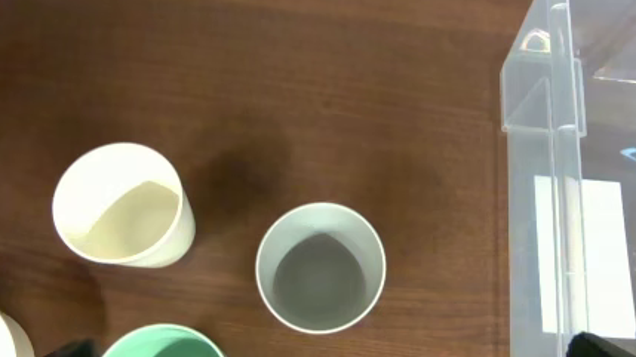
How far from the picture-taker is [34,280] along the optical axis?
1.201 feet

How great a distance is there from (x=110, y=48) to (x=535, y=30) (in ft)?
1.153

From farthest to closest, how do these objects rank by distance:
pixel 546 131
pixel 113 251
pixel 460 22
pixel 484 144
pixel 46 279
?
pixel 460 22 > pixel 484 144 > pixel 46 279 > pixel 113 251 > pixel 546 131

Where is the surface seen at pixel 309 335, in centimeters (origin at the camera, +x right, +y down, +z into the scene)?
(-0.6, 11.6, 35.1)

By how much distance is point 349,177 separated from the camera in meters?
0.394

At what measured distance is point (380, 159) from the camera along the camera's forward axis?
0.399m

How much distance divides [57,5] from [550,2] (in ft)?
1.367

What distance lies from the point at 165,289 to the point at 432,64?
29.3 centimetres

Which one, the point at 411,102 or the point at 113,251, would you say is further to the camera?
the point at 411,102

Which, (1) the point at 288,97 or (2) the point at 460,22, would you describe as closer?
(1) the point at 288,97

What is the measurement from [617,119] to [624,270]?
0.134m

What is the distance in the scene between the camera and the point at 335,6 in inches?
17.78

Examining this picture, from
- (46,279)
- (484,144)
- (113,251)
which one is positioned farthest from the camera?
(484,144)

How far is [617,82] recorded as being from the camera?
420 mm

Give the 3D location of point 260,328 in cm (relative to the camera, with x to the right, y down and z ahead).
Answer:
(-4.2, 11.0, 35.3)

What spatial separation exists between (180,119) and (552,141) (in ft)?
0.947

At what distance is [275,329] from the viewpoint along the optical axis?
353mm

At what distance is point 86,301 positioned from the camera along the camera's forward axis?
360 millimetres

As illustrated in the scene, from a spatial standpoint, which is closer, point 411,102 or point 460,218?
point 460,218

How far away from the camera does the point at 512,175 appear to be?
0.389m

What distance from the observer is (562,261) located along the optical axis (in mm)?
246

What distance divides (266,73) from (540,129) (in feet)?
0.757

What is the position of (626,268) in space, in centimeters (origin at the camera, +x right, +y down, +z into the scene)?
(24.2, 7.1, 36.3)
